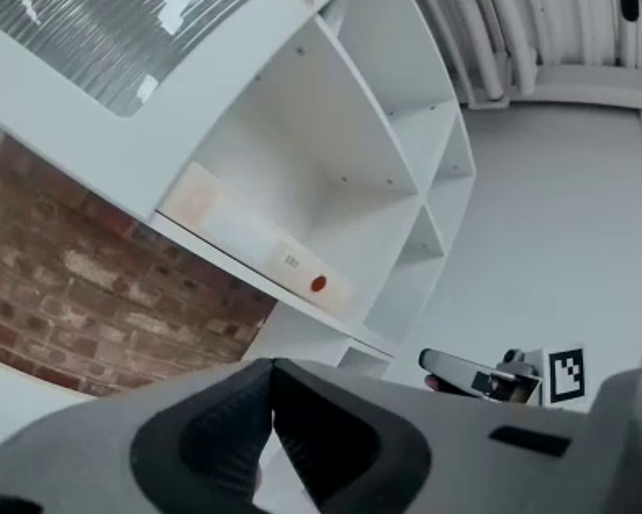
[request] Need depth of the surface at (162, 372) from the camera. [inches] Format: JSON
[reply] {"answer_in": 21.2}
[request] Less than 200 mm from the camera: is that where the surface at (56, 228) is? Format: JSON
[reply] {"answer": false}
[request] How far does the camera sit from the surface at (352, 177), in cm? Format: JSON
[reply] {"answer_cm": 58.3}
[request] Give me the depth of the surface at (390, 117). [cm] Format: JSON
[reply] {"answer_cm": 68.5}
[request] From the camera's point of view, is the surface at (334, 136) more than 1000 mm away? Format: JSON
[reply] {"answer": false}
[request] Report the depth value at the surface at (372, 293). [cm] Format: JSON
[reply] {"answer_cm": 47.9}
